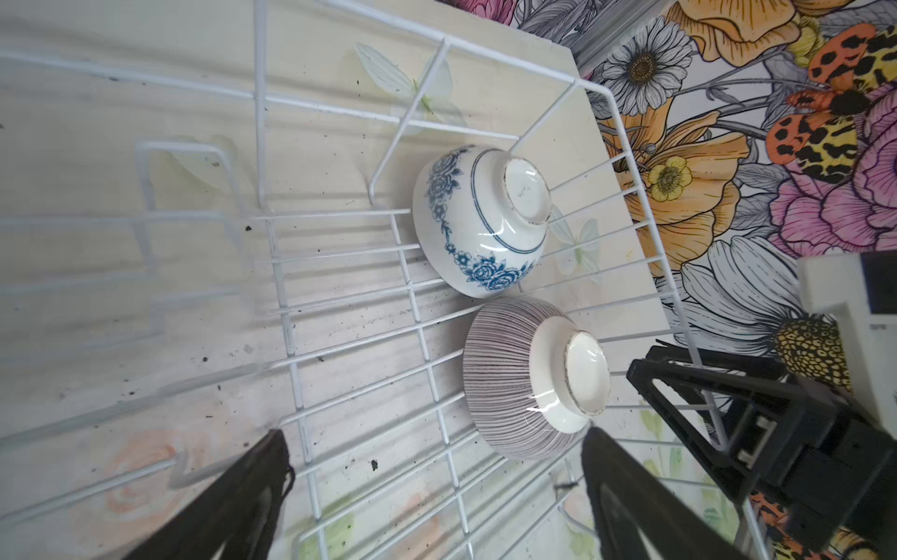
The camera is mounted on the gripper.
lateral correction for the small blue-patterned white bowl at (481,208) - right 3.0 centimetres
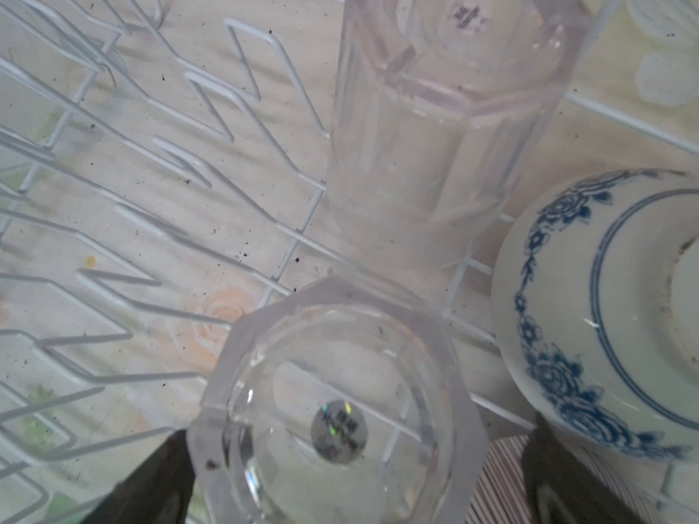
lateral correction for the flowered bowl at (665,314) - right 9.7 centimetres
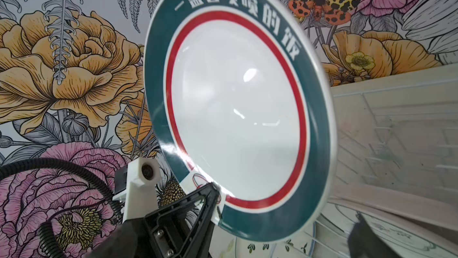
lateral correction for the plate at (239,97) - right 0.1 centimetres
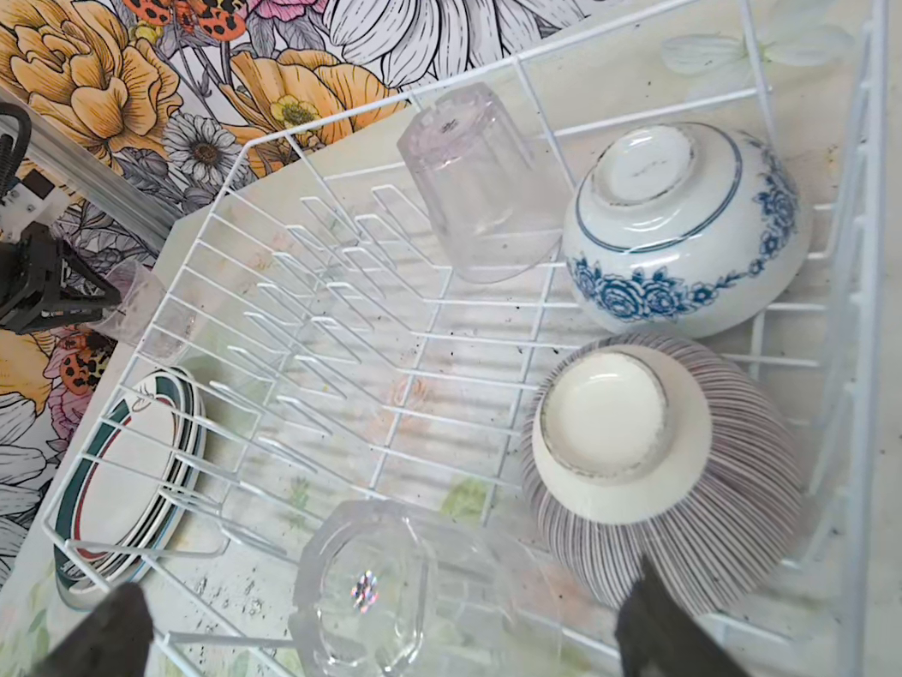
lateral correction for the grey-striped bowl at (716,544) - right 12.1 centimetres
